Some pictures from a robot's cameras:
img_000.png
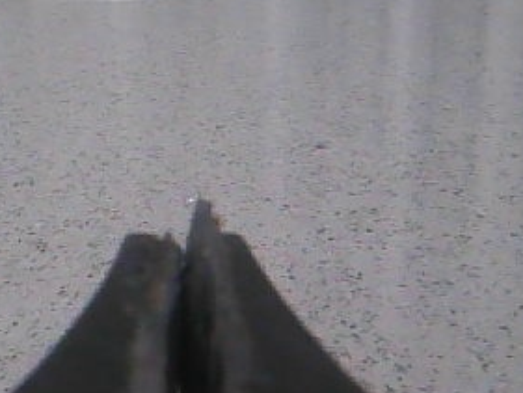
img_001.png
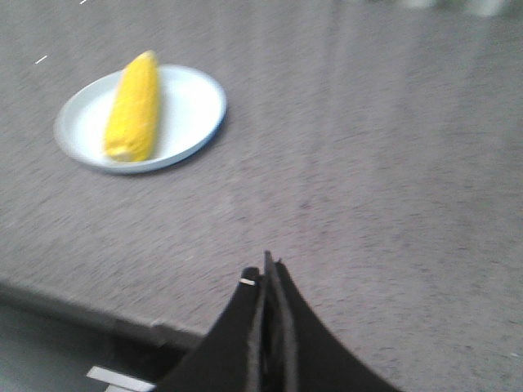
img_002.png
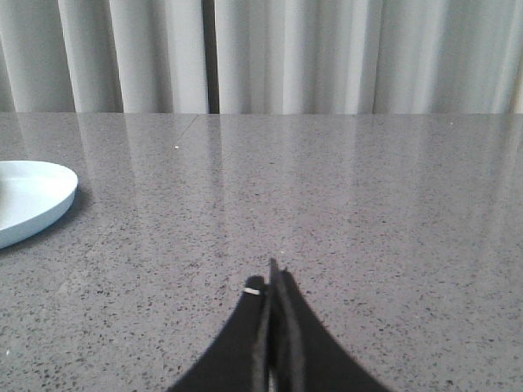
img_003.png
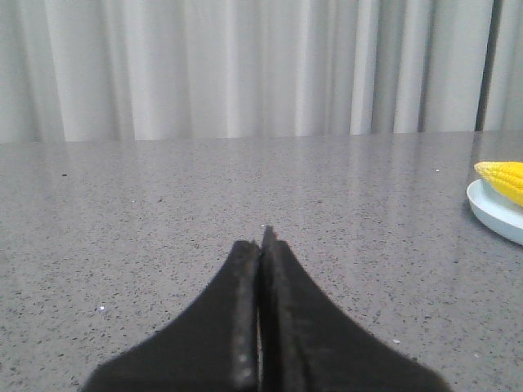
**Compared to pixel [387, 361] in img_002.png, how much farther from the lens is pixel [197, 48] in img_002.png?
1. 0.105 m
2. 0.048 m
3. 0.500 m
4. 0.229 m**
3.

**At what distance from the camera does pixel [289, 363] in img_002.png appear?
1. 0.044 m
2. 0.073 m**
2.

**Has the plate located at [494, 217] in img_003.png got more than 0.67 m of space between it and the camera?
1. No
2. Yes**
1.

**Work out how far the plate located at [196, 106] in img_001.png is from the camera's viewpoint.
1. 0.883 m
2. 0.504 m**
2.

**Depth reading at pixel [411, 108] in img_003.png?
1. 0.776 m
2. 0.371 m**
1.

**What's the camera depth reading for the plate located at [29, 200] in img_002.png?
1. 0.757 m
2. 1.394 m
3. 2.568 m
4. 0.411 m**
4.

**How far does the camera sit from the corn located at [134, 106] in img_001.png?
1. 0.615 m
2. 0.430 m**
2.

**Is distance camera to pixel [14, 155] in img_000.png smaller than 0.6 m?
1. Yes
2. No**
1.

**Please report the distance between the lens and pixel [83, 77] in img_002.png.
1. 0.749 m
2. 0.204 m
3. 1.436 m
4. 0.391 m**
1.

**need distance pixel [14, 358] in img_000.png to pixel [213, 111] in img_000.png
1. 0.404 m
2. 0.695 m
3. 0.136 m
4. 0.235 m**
4.

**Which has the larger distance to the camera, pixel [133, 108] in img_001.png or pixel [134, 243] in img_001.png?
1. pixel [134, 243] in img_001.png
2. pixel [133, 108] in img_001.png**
2.

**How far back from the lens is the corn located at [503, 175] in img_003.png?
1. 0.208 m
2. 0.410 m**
2.

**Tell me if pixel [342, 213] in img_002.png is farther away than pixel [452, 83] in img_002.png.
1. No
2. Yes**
1.

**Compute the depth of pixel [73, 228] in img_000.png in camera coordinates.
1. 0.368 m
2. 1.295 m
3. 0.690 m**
1.

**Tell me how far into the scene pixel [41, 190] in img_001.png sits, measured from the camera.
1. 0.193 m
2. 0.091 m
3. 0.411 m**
3.

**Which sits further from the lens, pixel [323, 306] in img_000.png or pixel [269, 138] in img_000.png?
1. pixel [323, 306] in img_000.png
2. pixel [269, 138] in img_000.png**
2.

